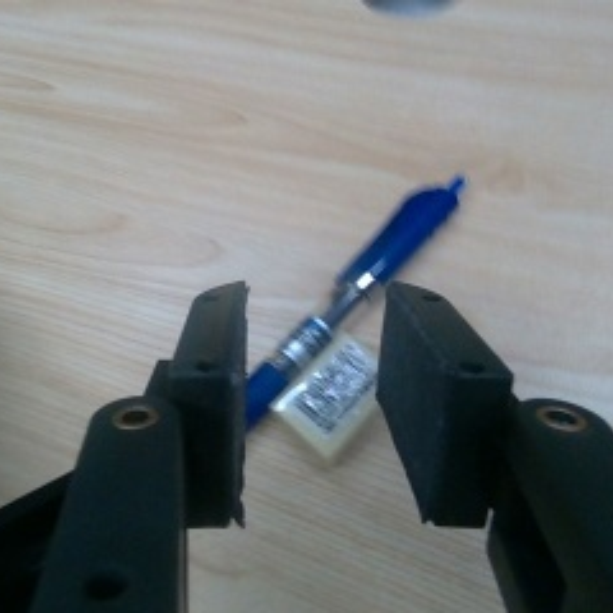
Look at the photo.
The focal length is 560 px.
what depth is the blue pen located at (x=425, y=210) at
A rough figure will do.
18 centimeters, roughly.

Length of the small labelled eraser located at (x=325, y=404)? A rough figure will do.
I make the small labelled eraser located at (x=325, y=404) about 3 centimeters.

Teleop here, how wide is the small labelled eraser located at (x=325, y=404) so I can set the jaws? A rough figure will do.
Around 2 centimeters, I'd say.

